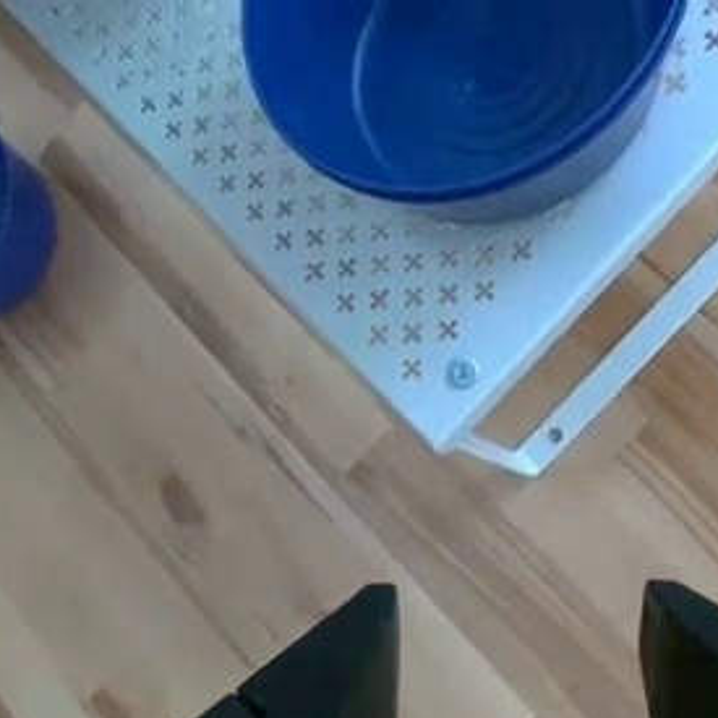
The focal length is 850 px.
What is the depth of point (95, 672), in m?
0.447
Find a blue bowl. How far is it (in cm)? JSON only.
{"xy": [460, 105], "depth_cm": 25.0}
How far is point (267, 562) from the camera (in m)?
0.421
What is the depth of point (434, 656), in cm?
38.9
